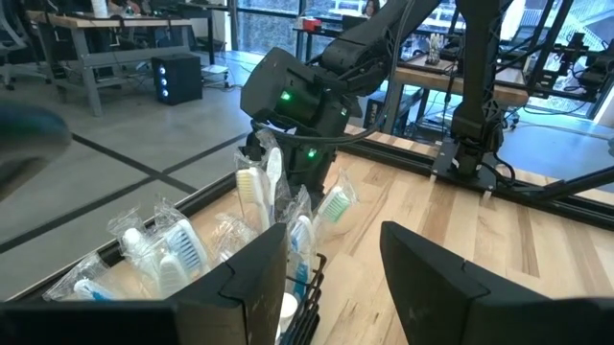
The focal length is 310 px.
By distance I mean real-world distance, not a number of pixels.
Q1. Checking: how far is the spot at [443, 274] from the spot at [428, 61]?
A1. About 2.193 m.

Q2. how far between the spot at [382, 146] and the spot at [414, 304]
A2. About 0.700 m.

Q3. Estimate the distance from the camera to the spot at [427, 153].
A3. About 0.752 m.

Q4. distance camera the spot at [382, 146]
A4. About 0.756 m.

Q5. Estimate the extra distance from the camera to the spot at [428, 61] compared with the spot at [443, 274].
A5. About 1.922 m.

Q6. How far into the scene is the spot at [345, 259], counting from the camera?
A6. About 0.433 m.

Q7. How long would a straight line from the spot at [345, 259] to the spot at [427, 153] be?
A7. About 0.431 m.

